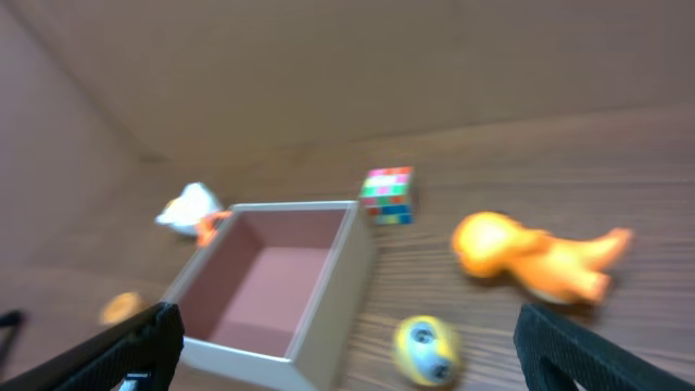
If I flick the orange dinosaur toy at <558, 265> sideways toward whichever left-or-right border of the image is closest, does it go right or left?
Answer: right
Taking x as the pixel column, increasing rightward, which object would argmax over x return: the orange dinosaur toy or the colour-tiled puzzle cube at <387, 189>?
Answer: the orange dinosaur toy
